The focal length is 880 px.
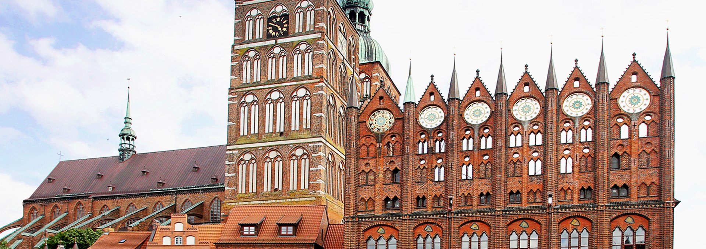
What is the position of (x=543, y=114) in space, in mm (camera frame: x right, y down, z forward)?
(10792, -583, 49625)

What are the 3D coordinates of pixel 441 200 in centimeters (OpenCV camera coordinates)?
(513, 442, 5091)

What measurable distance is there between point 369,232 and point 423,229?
10.7 feet

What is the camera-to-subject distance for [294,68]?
219ft

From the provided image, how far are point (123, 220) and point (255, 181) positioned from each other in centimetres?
1928

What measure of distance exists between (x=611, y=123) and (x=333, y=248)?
1859cm

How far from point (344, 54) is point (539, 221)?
93.6 ft

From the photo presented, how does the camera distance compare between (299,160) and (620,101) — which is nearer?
(620,101)

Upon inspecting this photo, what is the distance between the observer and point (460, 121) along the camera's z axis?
169ft

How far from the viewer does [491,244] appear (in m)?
48.9

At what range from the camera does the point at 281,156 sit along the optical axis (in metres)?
65.6

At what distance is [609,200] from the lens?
46750 millimetres

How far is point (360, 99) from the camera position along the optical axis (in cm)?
7606

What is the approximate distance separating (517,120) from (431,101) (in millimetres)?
5543

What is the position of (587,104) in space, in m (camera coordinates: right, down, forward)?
(13.02, -1.10, 48.78)

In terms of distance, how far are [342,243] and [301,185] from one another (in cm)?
1075

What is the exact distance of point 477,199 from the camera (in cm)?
4984

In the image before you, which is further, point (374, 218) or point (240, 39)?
point (240, 39)

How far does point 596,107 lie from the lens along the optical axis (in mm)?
48281

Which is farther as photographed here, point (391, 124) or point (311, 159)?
point (311, 159)

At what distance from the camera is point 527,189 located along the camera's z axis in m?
48.8
